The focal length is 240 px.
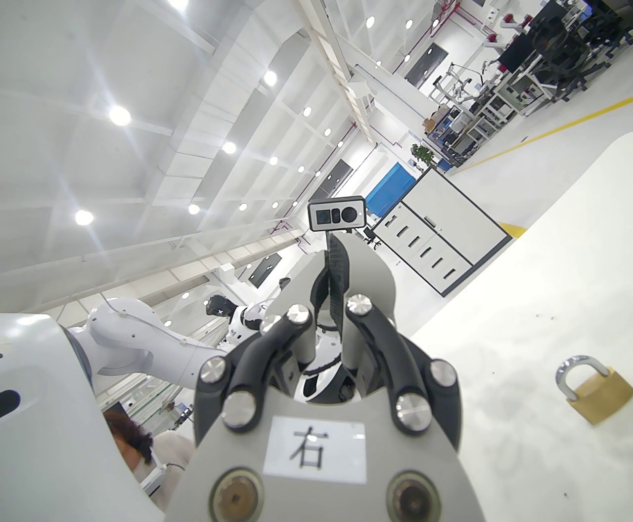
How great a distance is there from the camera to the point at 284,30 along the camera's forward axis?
353.3cm

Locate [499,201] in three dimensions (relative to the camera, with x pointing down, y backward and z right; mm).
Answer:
(-526, -2677, 2017)

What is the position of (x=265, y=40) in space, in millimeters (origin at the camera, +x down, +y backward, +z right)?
(-3152, -3435, -885)

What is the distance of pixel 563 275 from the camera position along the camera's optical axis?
0.310 m

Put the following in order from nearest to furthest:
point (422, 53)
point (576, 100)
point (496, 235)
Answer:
point (496, 235), point (576, 100), point (422, 53)

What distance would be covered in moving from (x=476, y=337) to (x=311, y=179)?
22.742ft

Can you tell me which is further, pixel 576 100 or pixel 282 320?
pixel 576 100

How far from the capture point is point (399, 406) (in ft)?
0.181

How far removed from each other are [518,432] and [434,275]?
6.762 ft

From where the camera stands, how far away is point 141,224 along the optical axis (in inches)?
158.45

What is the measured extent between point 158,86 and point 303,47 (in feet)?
8.692

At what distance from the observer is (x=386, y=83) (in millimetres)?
4992

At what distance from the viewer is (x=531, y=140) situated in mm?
3101

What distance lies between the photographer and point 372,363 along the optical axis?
0.076 meters

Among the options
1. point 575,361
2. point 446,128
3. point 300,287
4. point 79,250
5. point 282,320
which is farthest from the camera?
point 446,128

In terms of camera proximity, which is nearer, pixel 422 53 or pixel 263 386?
pixel 263 386

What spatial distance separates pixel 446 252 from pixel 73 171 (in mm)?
4560

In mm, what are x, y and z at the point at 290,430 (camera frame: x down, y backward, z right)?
(42, -52, -8)

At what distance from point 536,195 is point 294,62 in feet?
14.397

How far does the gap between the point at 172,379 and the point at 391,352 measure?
0.525 meters

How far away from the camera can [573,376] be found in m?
0.211

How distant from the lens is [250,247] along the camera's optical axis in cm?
673.5
